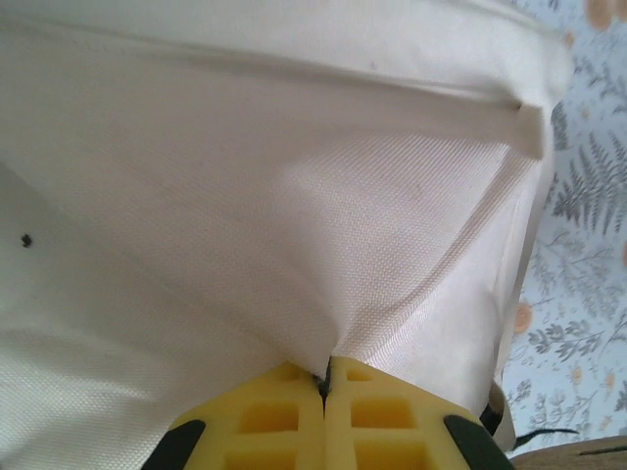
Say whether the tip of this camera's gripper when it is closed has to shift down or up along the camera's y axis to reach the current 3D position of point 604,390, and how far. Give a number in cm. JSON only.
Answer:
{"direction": "down", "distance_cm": 12.0}

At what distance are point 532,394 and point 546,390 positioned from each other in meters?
0.018

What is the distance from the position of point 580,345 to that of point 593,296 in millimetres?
48

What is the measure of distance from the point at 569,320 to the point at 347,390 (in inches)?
14.14

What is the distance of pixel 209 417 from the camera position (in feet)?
0.209

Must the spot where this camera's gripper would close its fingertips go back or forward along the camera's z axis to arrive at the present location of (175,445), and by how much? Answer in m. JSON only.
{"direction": "back", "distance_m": 0.037}

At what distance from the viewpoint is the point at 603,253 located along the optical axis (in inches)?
14.34

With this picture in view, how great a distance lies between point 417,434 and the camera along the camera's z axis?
58 mm

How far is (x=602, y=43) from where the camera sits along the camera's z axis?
0.345m

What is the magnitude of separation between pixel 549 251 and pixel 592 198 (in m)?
0.076

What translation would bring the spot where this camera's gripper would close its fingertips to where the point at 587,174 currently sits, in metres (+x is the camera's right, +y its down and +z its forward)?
(0.247, -0.090, 0.253)

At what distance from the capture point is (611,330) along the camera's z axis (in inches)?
14.83

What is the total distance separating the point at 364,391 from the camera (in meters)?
0.072

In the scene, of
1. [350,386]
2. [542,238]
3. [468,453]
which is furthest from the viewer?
[542,238]

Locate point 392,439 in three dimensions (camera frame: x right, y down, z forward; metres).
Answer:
(0.011, 0.031, 0.058)

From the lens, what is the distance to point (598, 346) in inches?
14.49

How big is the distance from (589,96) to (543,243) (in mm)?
143

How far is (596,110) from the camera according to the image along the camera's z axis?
0.347 metres

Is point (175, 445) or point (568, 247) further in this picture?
point (568, 247)

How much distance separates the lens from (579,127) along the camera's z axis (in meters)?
0.338

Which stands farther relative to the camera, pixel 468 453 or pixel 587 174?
pixel 587 174

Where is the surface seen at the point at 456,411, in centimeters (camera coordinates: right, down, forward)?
(2.4, 3.0, 6.4)

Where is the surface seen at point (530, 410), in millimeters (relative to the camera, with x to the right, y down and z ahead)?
(186, 153, 329)

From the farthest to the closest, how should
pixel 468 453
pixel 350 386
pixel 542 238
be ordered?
1. pixel 542 238
2. pixel 350 386
3. pixel 468 453

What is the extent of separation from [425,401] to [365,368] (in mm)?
16

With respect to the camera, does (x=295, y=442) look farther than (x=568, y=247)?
No

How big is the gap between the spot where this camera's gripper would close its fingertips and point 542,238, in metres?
0.301
